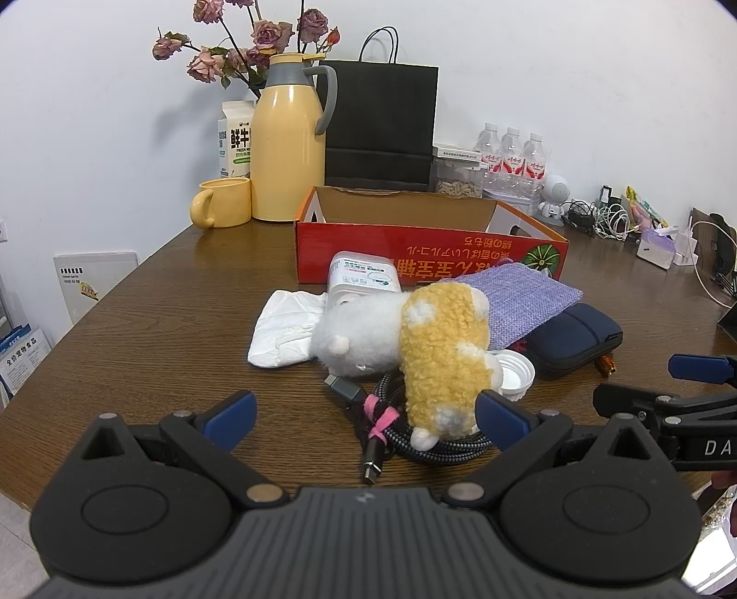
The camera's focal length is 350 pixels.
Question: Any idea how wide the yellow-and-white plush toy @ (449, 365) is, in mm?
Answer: The breadth of the yellow-and-white plush toy @ (449, 365) is about 53 mm.

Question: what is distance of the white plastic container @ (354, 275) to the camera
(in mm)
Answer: The white plastic container @ (354, 275) has a depth from the camera of 290 mm.

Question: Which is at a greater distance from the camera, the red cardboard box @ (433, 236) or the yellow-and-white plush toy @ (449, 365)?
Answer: Comparing how far the red cardboard box @ (433, 236) and the yellow-and-white plush toy @ (449, 365) are from the camera, the farther is the red cardboard box.

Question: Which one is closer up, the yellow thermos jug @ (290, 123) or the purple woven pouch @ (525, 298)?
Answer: Of the yellow thermos jug @ (290, 123) and the purple woven pouch @ (525, 298), the shallower in depth is the purple woven pouch.

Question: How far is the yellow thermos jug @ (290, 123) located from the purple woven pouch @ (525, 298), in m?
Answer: The segment joining the yellow thermos jug @ (290, 123) and the purple woven pouch @ (525, 298) has a length of 0.469 m.

